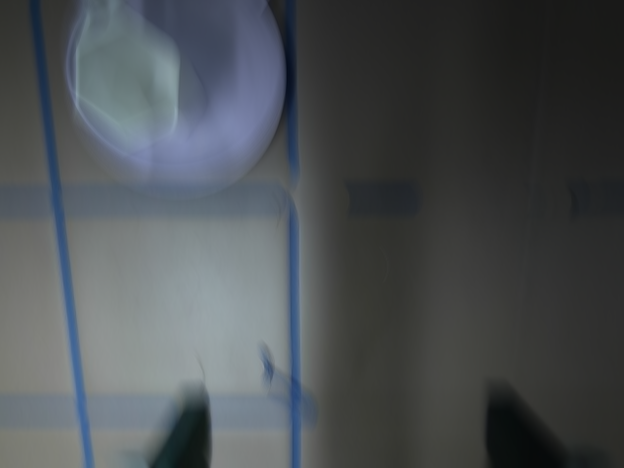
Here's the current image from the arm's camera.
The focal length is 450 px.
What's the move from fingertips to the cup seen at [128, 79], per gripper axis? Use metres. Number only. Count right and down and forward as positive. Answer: [-0.180, -0.171, 0.264]
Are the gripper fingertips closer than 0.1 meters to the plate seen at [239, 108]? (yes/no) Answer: no
